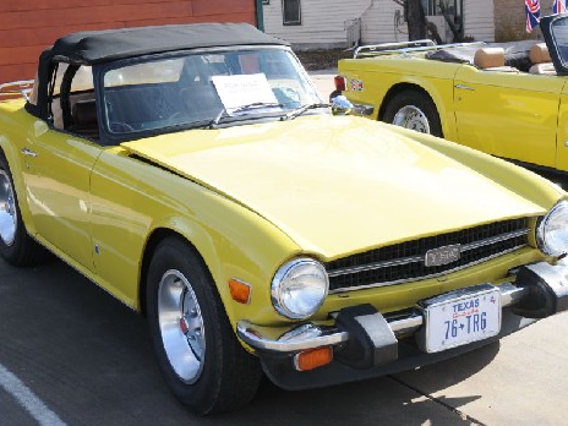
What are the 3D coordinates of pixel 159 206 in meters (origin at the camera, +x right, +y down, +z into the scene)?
(-0.53, -0.03, 3.85)

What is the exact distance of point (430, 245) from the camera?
3.59 meters

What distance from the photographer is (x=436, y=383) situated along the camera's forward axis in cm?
406

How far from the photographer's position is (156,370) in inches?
168

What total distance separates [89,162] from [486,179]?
196cm

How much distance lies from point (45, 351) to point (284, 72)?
6.56ft

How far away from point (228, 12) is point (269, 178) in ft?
27.3

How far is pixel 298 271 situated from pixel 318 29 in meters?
20.7

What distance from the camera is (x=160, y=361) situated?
3.98 meters

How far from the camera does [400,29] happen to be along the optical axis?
20917 mm

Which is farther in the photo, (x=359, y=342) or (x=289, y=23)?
(x=289, y=23)

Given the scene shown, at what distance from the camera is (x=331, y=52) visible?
72.8 ft

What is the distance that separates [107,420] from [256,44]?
93.2 inches

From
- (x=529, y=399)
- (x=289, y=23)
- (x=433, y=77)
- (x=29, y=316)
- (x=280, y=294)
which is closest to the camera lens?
(x=280, y=294)

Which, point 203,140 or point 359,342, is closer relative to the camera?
point 359,342

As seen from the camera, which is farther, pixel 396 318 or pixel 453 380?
pixel 453 380

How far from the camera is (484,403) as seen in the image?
151 inches

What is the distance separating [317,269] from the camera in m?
3.29

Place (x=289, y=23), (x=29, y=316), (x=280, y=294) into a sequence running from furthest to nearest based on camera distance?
(x=289, y=23)
(x=29, y=316)
(x=280, y=294)

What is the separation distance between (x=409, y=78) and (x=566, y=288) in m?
4.52

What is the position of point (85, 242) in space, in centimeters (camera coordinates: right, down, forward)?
(-103, 16, 466)

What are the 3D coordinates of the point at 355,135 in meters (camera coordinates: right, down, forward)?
(0.37, -0.40, 4.66)

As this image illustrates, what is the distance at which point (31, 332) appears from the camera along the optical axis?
15.9ft
